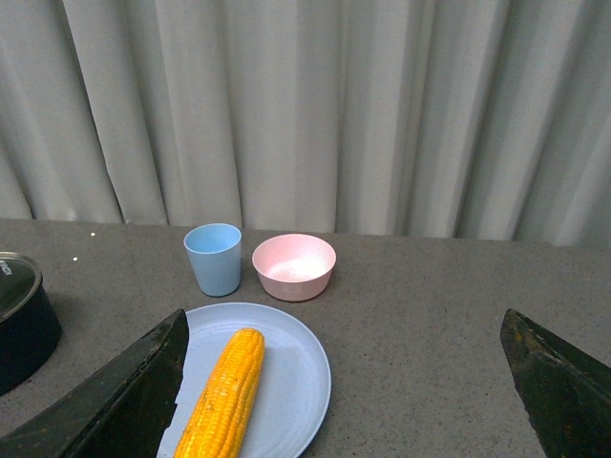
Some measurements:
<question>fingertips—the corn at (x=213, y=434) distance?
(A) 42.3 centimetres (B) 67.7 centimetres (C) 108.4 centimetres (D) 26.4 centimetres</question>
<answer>D</answer>
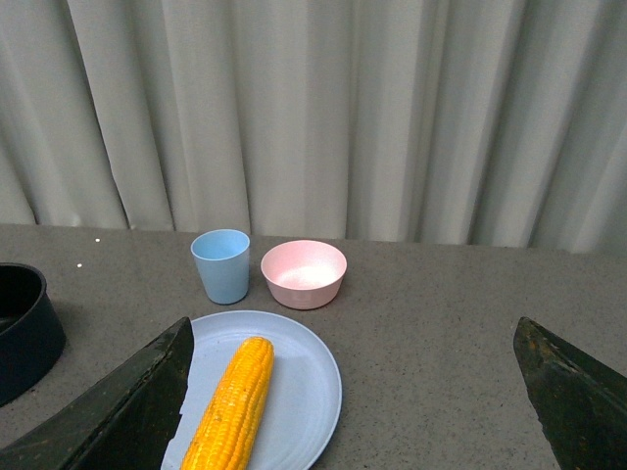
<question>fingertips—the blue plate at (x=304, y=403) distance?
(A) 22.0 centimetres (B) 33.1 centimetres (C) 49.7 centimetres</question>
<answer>B</answer>
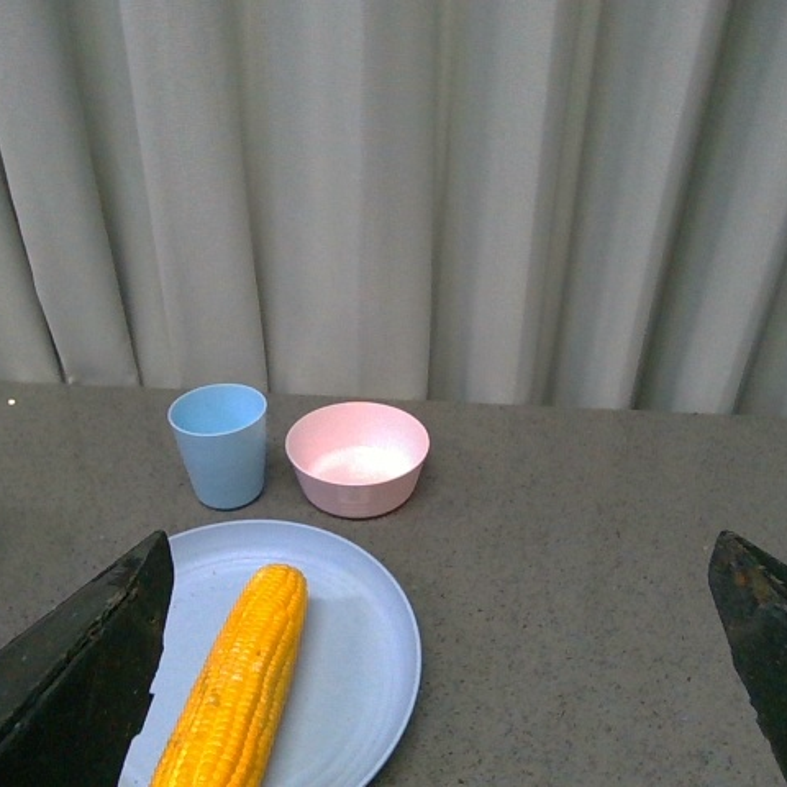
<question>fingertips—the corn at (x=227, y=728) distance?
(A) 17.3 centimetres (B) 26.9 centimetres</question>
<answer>B</answer>
